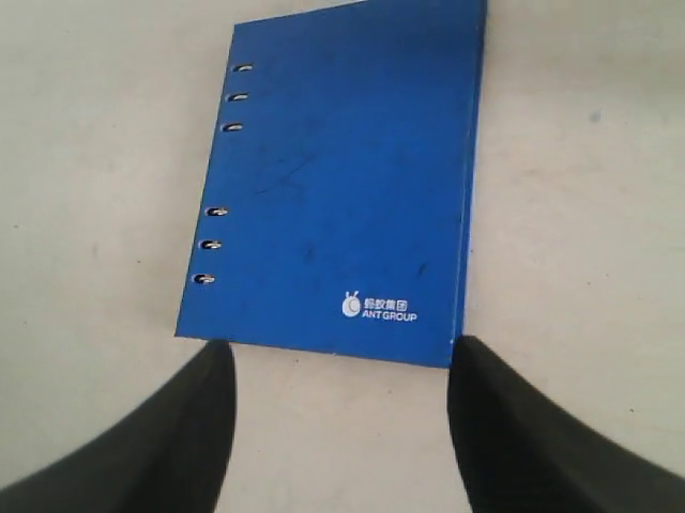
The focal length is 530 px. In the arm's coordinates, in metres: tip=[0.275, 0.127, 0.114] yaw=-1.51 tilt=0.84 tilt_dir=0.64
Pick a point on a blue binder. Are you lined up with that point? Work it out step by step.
Blue binder: at (343, 182)
Where the gripper would land if lowered straight down: (486, 392)
Gap right in the image ≈ -0.058 m
Gap up in the image ≈ 0.100 m
Image right, in the arm's axes = (cos(yaw), sin(yaw)) = (cos(-1.51), sin(-1.51)) = (0.061, -0.998)
Image up, in the arm's axes = (-sin(yaw), cos(yaw)) = (0.998, 0.061)
Move = gap right × image right + gap up × image up = -0.058 × (0.061, -0.998) + 0.100 × (0.998, 0.061) = (0.096, 0.064) m
New position = tip + move = (0.275, 0.127) + (0.096, 0.064) = (0.371, 0.191) m
Length of the move = √(0.096² + 0.064²) = 0.115 m
Lined up (within 0.02 m)? 0.115 ≥ 0.02, so no
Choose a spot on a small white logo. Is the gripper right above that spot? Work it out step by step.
Small white logo: at (380, 308)
Where the gripper would land if lowered straight down: (486, 392)
Gap right in the image ≈ -0.039 m
Gap up in the image ≈ 0.035 m
Image right, in the arm's axes = (cos(yaw), sin(yaw)) = (cos(-1.51), sin(-1.51)) = (0.061, -0.998)
Image up, in the arm's axes = (-sin(yaw), cos(yaw)) = (0.998, 0.061)
Move = gap right × image right + gap up × image up = -0.039 × (0.061, -0.998) + 0.035 × (0.998, 0.061) = (0.033, 0.041) m
New position = tip + move = (0.275, 0.127) + (0.033, 0.041) = (0.308, 0.168) m
Length of the move = √(0.033² + 0.041²) = 0.053 m
Lined up (within 0.02 m)? 0.053 ≥ 0.02, so no
